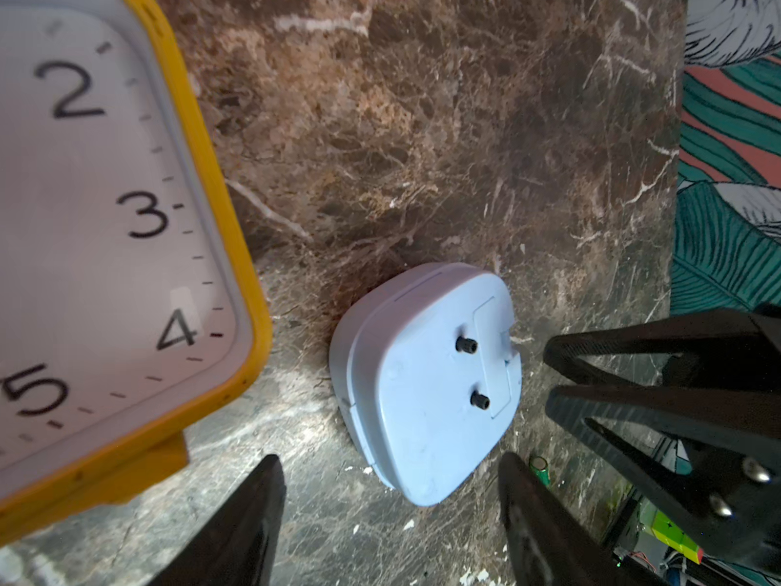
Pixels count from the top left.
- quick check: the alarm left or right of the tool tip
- Left
